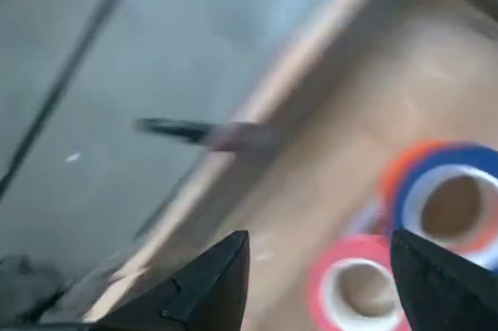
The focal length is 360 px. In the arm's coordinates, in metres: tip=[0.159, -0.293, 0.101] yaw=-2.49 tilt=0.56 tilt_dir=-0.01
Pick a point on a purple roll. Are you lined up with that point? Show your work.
Purple roll: pixel (369, 217)
Where the gripper would land: (394, 210)
Error right in the image ≈ -0.015 m
Error up in the image ≈ -0.005 m
Image right, in the arm's axes = (cos(yaw), sin(yaw)) = (cos(-2.49), sin(-2.49)) = (-0.795, -0.606)
Image up, in the arm's axes = (-sin(yaw), cos(yaw)) = (0.606, -0.795)
Move = error right · image right + error up · image up = -0.015 · (-0.795, -0.606) + (-0.005) · (0.606, -0.795) = (0.009, 0.013) m
Goal = tip + move = (0.159, -0.293) + (0.009, 0.013) = (0.168, -0.280) m
Length of the move = √(0.009² + 0.013²) = 0.016 m
Lined up (within 0.02 m)? 0.016 < 0.02, so yes
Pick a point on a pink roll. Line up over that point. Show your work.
Pink roll: pixel (361, 292)
Where the gripper would land: (394, 210)
Error right in the image ≈ -0.019 m
Error up in the image ≈ -0.052 m
Image right, in the arm's axes = (cos(yaw), sin(yaw)) = (cos(-2.49), sin(-2.49)) = (-0.795, -0.606)
Image up, in the arm's axes = (-sin(yaw), cos(yaw)) = (0.606, -0.795)
Move = error right · image right + error up · image up = -0.019 · (-0.795, -0.606) + (-0.052) · (0.606, -0.795) = (-0.016, 0.053) m
Goal = tip + move = (0.159, -0.293) + (-0.016, 0.053) = (0.143, -0.240) m
Length of the move = √((-0.016)² + 0.053²) = 0.055 m
Lined up to begin with (within 0.02 m)? 0.055 ≥ 0.02, so no
